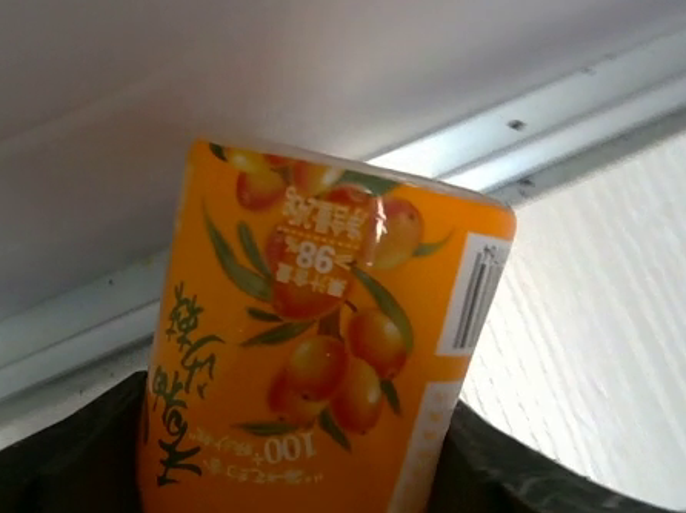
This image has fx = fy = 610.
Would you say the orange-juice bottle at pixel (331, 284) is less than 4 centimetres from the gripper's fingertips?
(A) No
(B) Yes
(A) No
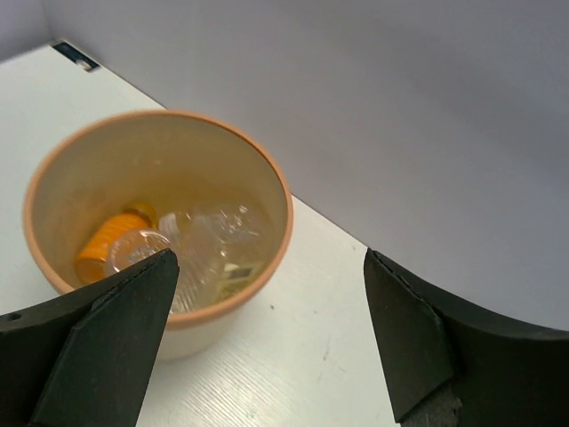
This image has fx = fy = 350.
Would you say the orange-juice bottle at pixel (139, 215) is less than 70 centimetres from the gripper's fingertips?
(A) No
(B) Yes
(B) Yes
